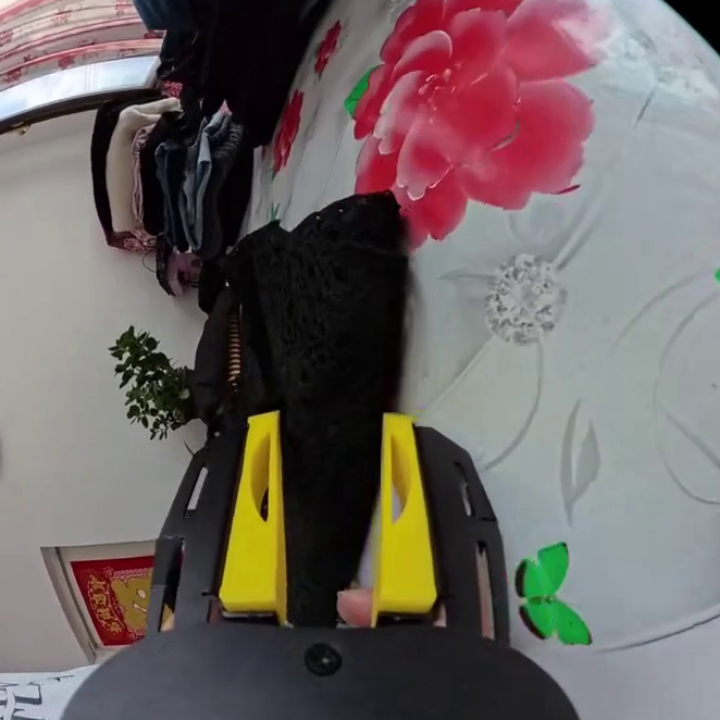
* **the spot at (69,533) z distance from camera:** 44 in
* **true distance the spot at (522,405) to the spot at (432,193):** 5 in
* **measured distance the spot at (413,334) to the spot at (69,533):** 91 in
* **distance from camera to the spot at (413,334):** 7 in
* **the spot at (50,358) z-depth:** 47 in
